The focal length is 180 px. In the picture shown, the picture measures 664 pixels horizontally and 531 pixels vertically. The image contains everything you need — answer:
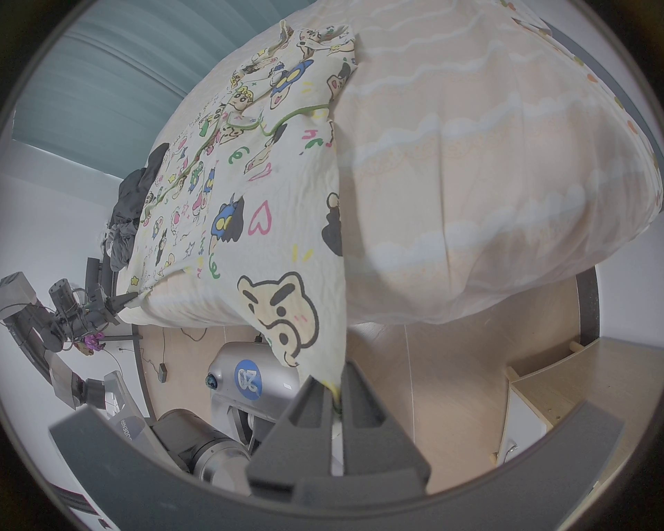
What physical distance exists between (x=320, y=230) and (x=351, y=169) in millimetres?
58

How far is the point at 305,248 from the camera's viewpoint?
84 mm

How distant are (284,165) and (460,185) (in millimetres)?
106

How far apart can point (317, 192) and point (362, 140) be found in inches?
2.49

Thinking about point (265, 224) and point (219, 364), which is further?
point (219, 364)

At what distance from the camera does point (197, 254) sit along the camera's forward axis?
0.496ft

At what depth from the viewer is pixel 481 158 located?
0.263 ft

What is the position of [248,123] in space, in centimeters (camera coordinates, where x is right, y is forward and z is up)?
(-8.9, 15.1, 15.3)

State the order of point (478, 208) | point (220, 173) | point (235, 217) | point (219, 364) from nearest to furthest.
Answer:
point (478, 208) < point (235, 217) < point (220, 173) < point (219, 364)

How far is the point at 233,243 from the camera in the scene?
0.366 ft

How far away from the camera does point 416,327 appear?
1.500 feet

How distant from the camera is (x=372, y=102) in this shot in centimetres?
11.3

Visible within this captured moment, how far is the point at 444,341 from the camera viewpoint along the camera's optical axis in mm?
419

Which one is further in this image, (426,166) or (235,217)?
(235,217)

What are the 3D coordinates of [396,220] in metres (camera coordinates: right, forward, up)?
(0.038, 0.100, 0.027)

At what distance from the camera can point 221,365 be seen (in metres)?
0.39

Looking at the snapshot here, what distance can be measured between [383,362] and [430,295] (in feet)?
1.50

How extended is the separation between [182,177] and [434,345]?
0.69 meters

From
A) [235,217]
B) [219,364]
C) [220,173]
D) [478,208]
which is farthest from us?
[219,364]

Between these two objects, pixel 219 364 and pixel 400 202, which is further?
pixel 219 364

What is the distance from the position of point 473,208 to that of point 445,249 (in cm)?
3.0

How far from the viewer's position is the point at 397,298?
0.12 metres

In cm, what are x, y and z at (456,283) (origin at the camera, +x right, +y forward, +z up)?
(8.0, 10.0, -1.1)
